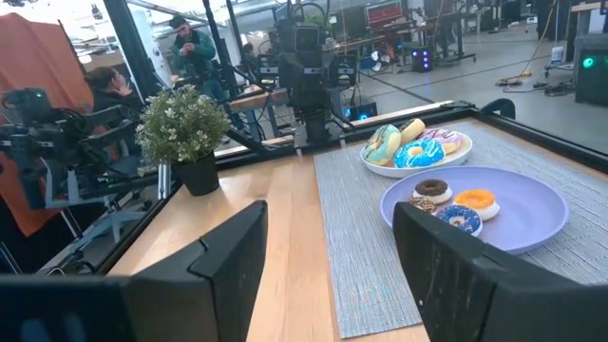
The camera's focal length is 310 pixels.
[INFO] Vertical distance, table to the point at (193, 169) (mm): 61
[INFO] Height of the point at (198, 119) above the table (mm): 155
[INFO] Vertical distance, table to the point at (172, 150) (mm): 116
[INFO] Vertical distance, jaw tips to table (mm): 182
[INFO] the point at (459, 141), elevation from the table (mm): 16
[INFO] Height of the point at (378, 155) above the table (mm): 27
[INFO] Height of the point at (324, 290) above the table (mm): 0
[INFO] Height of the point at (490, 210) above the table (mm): 17
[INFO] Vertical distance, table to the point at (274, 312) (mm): 0
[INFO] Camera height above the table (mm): 242
